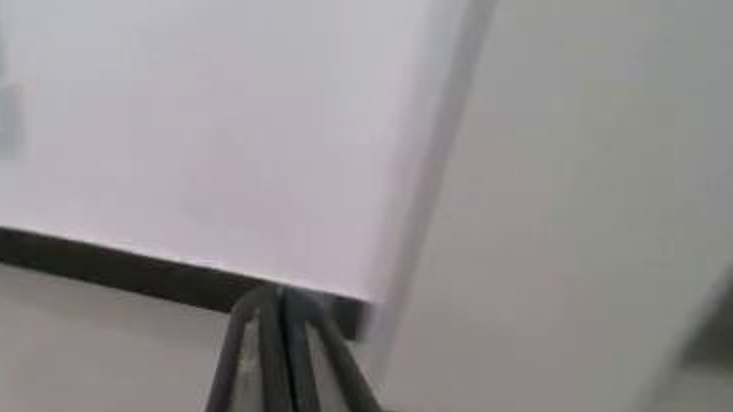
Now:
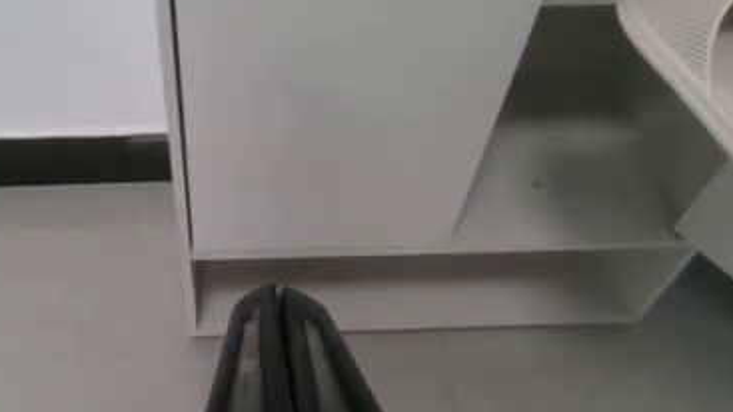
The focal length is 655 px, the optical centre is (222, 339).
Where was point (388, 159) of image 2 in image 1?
[575, 364]
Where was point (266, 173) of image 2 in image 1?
[462, 349]
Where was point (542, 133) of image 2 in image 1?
[716, 377]
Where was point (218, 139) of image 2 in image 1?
[431, 312]
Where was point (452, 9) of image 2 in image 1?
[664, 255]
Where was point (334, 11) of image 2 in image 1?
[561, 235]
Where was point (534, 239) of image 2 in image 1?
out of view
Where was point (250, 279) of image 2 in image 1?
out of view
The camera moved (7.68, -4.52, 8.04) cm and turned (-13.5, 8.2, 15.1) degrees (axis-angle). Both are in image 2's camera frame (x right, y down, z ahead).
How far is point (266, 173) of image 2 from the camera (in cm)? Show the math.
Match in image 1: (462, 349)
Lens distortion: small
Corrected for the turn = (462, 349) rotated by (13.5, -8.2, -15.1) degrees = (341, 145)
Parallax in x = 341 − 266 = 75 px
Pixels from centre = 341 − 222 = 119 px
Depth = (focal length × move right − pixels from centre × move ahead) ÷ parallax = (655 × 7.68 − 119 × 8.04) ÷ 75 = (5030.4 − 956.76) ÷ 75 = 4073.64 ÷ 75 = 54.3 cm
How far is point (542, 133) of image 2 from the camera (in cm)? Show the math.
Match in image 1: (716, 377)
Lens distortion: too large to triangulate
Depth ≈ 68.7 cm
